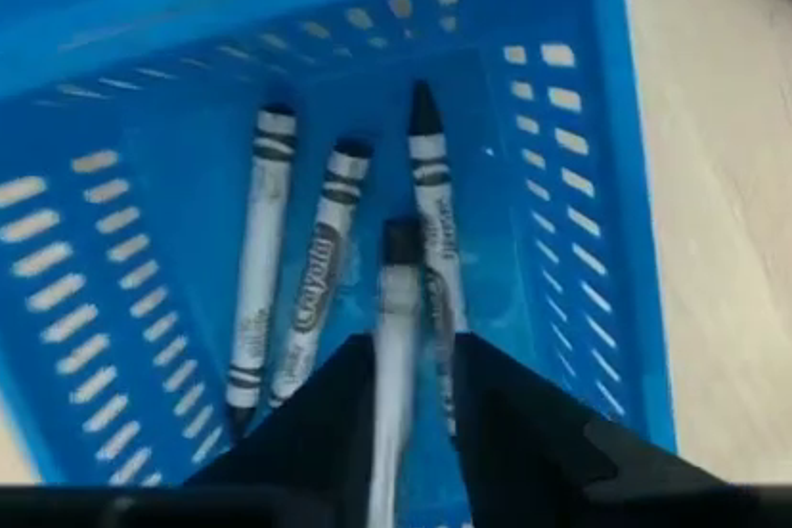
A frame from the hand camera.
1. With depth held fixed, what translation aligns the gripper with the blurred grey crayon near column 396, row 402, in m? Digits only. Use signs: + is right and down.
[-0.001, 0.030]
